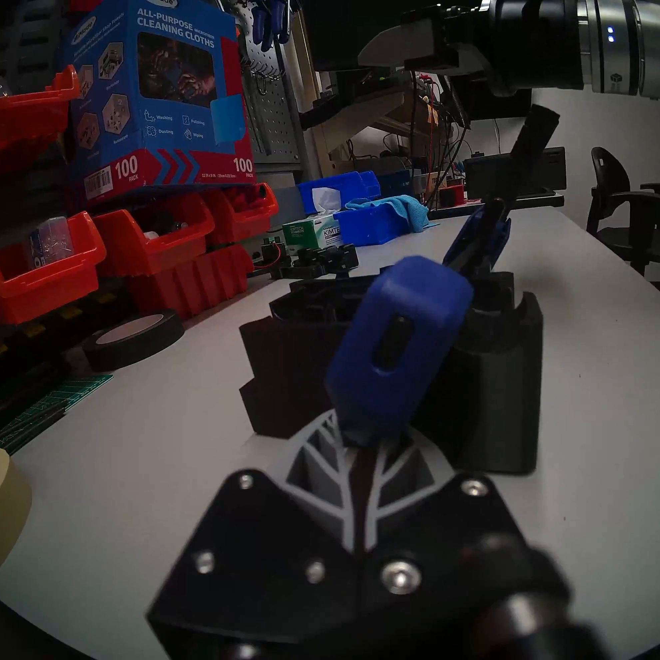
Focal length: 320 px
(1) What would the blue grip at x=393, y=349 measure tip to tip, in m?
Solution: 0.056
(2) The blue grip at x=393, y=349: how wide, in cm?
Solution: 2.5
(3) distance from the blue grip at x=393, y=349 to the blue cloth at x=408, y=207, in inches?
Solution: 26.8
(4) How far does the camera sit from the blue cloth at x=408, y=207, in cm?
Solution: 69.5
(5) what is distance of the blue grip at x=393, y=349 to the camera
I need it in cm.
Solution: 8.1
